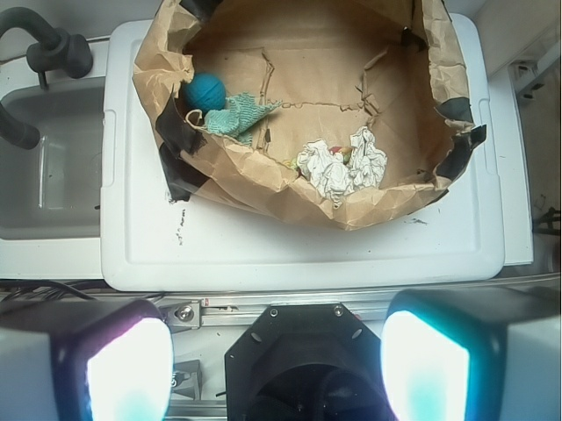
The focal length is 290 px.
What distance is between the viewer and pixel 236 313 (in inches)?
10.76

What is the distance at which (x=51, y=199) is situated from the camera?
299mm

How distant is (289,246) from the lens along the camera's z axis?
276 millimetres

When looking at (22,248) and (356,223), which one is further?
(22,248)

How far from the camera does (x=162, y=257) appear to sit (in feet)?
0.922

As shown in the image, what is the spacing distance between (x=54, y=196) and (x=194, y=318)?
201 mm

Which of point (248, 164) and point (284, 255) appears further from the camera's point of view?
point (284, 255)

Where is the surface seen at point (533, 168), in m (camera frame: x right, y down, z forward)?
(0.273, -0.047, 0.272)

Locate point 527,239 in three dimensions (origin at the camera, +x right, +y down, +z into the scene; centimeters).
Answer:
(25.9, 2.4, 26.6)

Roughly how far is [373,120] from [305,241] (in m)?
0.136

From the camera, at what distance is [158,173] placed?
0.287 meters

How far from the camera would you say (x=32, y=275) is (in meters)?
0.290

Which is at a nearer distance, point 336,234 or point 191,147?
point 191,147

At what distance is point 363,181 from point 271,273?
11.8 cm

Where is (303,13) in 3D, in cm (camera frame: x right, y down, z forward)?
(3.6, -20.0, 27.8)

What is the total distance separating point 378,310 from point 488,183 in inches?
6.50

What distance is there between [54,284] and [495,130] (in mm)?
480

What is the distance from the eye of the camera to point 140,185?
0.941ft

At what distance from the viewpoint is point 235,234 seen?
27.9 cm

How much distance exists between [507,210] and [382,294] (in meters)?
0.151

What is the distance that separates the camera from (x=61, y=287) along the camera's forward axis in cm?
28.8
